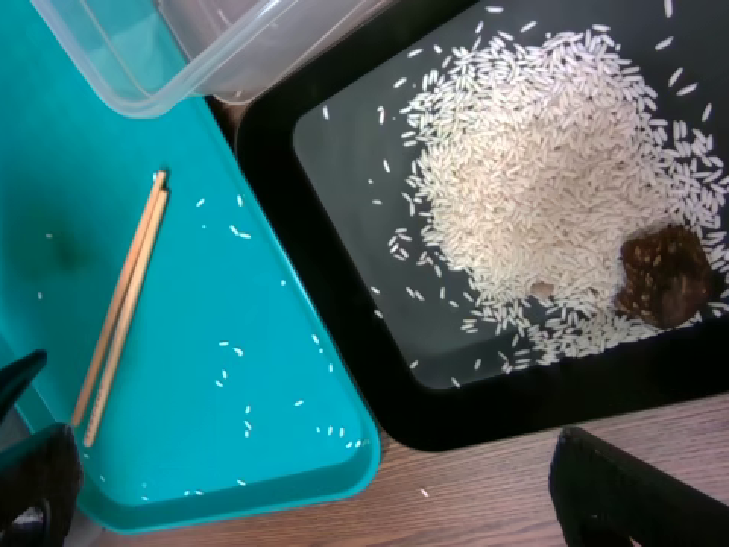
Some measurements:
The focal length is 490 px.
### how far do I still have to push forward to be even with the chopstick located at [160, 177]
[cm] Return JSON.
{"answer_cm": 21.5}

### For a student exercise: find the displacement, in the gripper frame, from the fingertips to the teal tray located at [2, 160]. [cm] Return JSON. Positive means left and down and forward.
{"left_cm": 21.8, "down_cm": 0.0, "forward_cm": 26.8}

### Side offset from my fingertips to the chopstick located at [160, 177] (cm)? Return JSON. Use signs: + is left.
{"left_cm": 9.2}

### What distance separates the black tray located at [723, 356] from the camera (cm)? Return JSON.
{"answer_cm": 20.8}

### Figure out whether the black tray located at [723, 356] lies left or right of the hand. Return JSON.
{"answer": "right"}

